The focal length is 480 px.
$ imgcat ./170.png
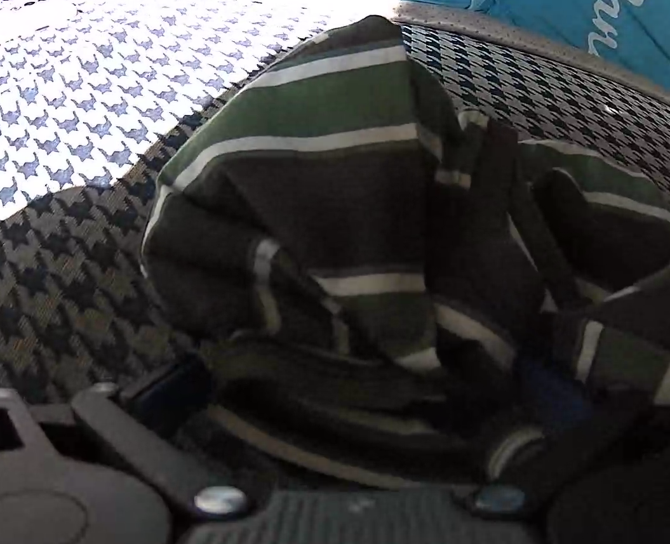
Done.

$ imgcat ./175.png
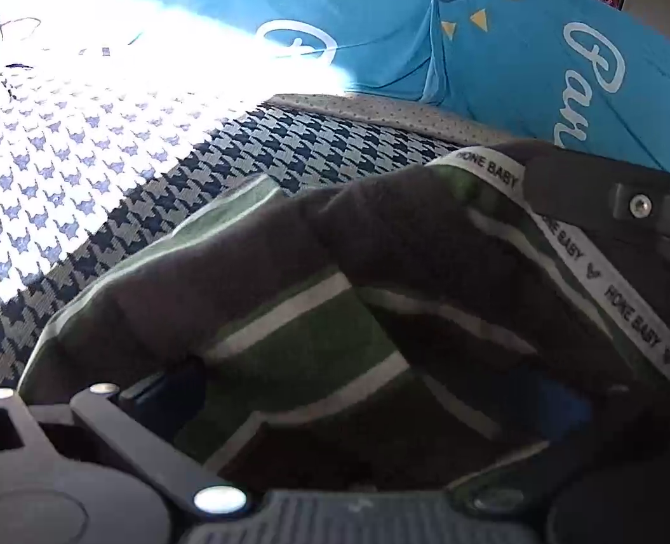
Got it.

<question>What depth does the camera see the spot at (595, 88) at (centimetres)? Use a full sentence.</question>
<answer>The spot at (595, 88) appears at a camera distance of 39.8 cm.</answer>
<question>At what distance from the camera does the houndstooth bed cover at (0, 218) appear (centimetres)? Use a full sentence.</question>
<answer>Seen from the camera, the houndstooth bed cover at (0, 218) lies at a depth of 24.4 cm.</answer>
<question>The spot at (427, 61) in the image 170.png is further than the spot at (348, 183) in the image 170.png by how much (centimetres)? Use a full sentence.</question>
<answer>Along the viewing axis, the spot at (427, 61) in the image 170.png lies beyond the spot at (348, 183) in the image 170.png by 19.1 cm.</answer>
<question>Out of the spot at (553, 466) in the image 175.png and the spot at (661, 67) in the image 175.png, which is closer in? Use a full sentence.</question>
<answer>Of the spot at (661, 67) in the image 175.png and the spot at (553, 466) in the image 175.png, the one nearer the lens is the spot at (553, 466) in the image 175.png.</answer>
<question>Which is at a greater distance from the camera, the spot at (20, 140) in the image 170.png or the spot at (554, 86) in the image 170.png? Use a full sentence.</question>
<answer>Of the spot at (20, 140) in the image 170.png and the spot at (554, 86) in the image 170.png, the one with the larger depth is the spot at (554, 86) in the image 170.png.</answer>
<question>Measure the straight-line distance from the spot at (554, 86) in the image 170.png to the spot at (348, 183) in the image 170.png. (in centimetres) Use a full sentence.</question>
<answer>The direct distance between the spot at (554, 86) in the image 170.png and the spot at (348, 183) in the image 170.png works out to 31.0 cm.</answer>
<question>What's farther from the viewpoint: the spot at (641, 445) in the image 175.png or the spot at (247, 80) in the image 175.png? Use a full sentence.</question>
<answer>Out of the spot at (641, 445) in the image 175.png and the spot at (247, 80) in the image 175.png, the one further from the camera is the spot at (247, 80) in the image 175.png.</answer>
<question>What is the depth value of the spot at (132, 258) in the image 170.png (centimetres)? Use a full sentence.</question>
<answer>The camera is separated from the spot at (132, 258) in the image 170.png by 18.3 cm.</answer>
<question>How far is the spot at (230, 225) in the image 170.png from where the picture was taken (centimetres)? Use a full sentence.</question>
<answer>The picture puts the spot at (230, 225) in the image 170.png at a depth of 16.0 cm.</answer>
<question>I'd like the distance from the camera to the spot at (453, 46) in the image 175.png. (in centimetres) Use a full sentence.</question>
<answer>Seen from the camera, the spot at (453, 46) in the image 175.png lies at a depth of 38.8 cm.</answer>
